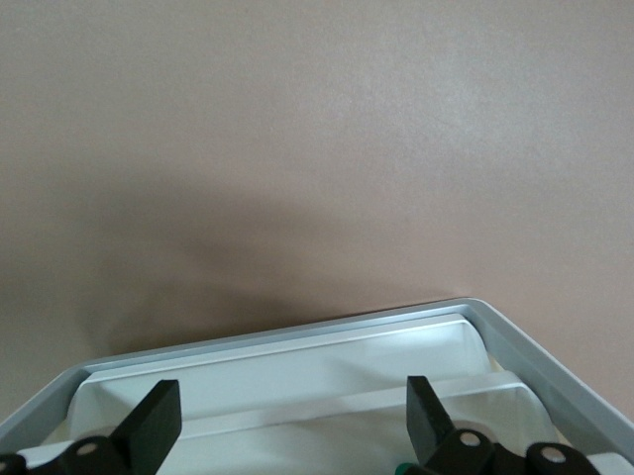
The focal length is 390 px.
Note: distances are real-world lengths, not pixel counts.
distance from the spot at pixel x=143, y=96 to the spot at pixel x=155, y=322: 6 in
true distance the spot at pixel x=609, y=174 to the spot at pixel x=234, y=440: 11 in
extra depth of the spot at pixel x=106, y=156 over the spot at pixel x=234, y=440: 2 in
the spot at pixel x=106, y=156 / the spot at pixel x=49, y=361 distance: 6 in
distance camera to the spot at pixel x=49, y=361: 11 in
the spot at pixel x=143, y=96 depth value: 9 in
